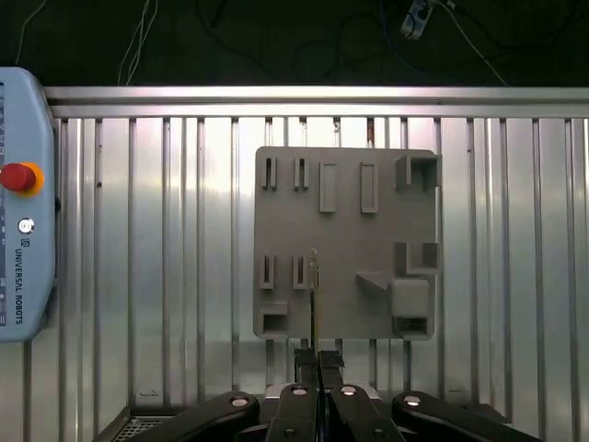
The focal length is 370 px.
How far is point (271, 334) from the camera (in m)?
0.376
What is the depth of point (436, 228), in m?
0.427
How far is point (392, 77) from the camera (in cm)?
126.4
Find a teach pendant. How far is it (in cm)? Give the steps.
Location: (23, 203)
Endpoints: (28, 71), (28, 339)
Span in the image = 339 - 71 = 268 px
Actual span ≈ 28.9 cm
Depth = focal length · actual span / span in the image = 370 · 28.9 / 268 = 39.9 cm
